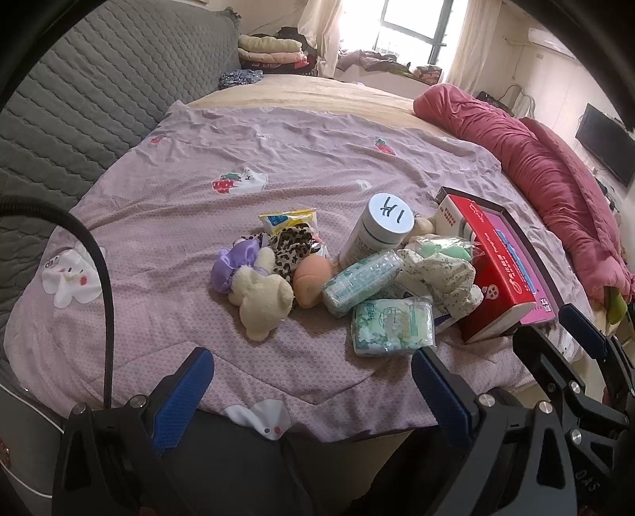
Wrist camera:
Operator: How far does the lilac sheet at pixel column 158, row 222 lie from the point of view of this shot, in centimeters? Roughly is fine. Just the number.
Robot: 28
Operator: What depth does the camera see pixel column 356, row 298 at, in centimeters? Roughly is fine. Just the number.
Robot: 21
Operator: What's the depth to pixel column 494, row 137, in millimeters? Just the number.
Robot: 736
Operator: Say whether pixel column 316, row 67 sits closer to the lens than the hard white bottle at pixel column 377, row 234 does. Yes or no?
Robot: No
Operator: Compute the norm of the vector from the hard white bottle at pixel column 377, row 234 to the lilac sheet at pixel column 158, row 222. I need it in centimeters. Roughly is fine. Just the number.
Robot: 28
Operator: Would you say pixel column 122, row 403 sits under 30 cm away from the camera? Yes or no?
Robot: Yes
